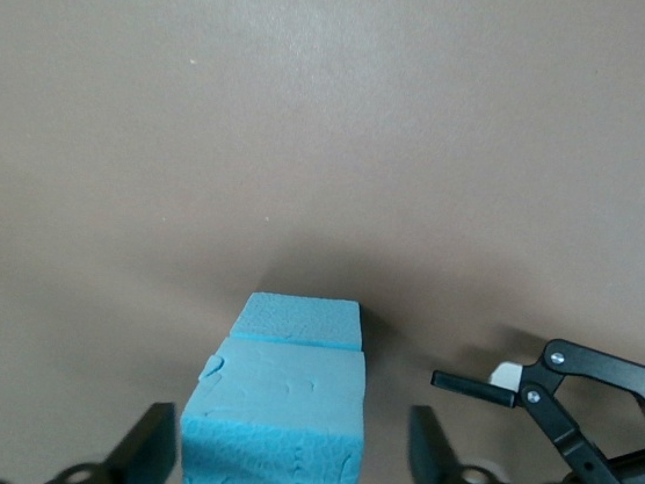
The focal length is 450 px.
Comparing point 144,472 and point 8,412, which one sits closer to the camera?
point 144,472

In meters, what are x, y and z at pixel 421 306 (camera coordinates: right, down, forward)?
(0.055, 0.036, 0.248)

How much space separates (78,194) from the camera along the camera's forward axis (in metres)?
0.241

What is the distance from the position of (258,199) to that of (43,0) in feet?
0.470

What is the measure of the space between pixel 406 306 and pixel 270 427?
0.133 meters

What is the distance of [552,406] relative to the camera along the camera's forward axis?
0.179 metres

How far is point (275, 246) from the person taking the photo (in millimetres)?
244

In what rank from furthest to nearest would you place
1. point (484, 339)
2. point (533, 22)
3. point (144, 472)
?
point (484, 339) → point (533, 22) → point (144, 472)

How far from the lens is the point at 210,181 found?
9.38 inches

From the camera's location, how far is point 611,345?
9.85 inches

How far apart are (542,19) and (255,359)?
0.683 ft

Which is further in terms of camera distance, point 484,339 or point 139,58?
point 484,339

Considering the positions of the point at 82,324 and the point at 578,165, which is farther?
the point at 82,324

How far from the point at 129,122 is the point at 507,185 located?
0.199 m

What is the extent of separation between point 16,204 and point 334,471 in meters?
0.222

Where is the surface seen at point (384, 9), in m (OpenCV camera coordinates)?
(0.030, -0.113, 0.220)

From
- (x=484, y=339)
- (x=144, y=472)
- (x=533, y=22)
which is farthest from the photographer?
(x=484, y=339)

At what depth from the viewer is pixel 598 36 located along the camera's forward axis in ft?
0.721

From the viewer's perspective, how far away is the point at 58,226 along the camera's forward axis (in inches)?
9.64

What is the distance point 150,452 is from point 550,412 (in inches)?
5.94

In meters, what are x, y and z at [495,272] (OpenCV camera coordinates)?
(0.094, 0.016, 0.244)

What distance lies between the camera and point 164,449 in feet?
0.462

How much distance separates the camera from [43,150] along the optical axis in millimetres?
237
